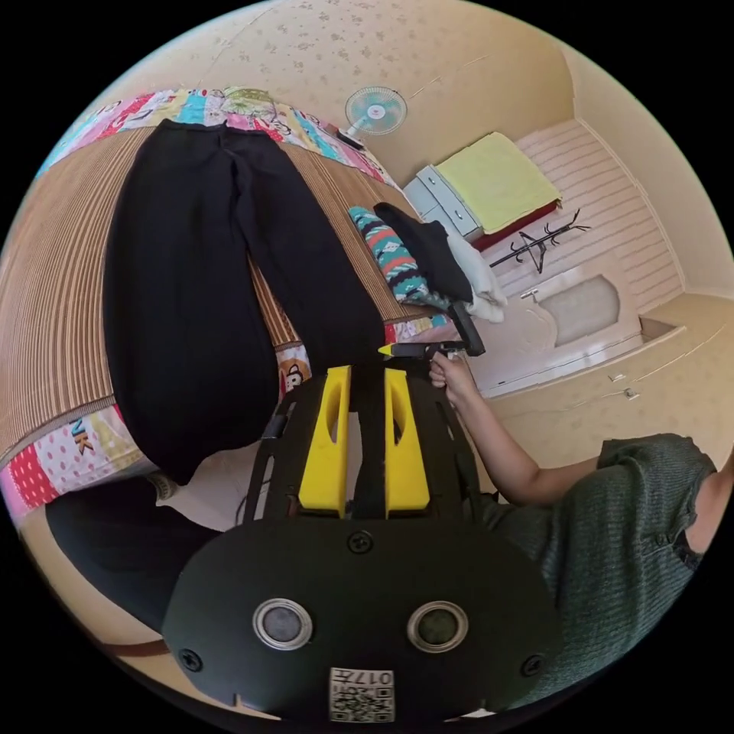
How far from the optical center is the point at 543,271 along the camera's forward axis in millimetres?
1721

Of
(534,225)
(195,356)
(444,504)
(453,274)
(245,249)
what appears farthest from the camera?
(534,225)

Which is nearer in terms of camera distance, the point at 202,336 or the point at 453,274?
the point at 202,336

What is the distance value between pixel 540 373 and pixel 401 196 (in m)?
2.460

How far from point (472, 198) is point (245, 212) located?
233.2 cm

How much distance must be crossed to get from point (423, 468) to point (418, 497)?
11mm

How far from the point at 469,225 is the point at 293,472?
235.7 cm

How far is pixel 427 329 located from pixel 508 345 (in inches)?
90.25

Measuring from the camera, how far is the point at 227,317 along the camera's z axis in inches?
9.62

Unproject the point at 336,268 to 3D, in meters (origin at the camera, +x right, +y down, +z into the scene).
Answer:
(-0.073, -0.225, 0.421)

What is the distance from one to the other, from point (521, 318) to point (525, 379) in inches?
29.92

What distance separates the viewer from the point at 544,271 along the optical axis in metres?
1.722

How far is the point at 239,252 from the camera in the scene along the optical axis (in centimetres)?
27.8

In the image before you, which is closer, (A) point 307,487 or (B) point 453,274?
(A) point 307,487

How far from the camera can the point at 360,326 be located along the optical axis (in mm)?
412

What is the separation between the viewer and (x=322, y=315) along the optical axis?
35.9 centimetres

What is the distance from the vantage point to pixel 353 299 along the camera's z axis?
16.57 inches

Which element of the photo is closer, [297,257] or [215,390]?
[215,390]

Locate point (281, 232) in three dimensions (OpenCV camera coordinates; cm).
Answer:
(-18.1, -28.9, 36.0)

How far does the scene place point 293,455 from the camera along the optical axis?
7.4 centimetres

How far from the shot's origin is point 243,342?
25.4 centimetres

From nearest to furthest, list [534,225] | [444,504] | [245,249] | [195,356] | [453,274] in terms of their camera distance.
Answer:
1. [444,504]
2. [195,356]
3. [245,249]
4. [453,274]
5. [534,225]

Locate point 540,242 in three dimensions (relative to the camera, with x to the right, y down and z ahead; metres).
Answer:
(1.748, -1.354, 1.537)
